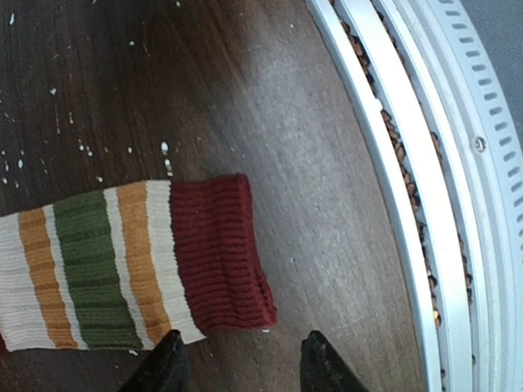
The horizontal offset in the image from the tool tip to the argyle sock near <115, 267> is 6 cm to the left.
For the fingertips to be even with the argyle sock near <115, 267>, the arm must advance 4 cm.
